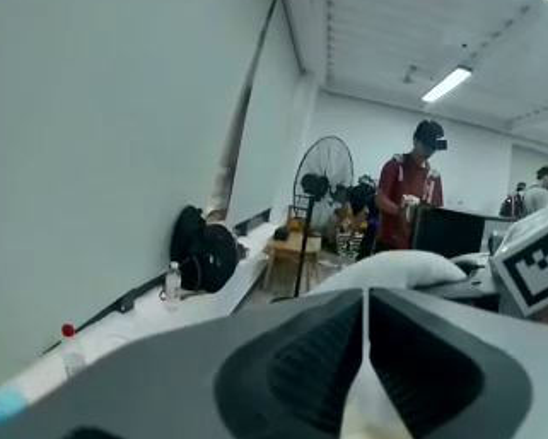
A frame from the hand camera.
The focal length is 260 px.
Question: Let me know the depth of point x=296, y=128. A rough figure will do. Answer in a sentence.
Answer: Measured from the camera, point x=296, y=128 is 332 centimetres away.

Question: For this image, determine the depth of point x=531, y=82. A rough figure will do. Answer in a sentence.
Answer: The depth of point x=531, y=82 is 182 centimetres.

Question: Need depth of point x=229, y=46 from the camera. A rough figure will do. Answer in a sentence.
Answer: From where the picture was taken, point x=229, y=46 is about 134 centimetres away.

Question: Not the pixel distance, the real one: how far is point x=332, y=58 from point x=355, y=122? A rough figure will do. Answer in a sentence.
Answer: The distance from point x=332, y=58 to point x=355, y=122 is 108 centimetres.

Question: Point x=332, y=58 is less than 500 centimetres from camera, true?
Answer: yes

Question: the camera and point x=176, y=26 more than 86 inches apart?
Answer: no

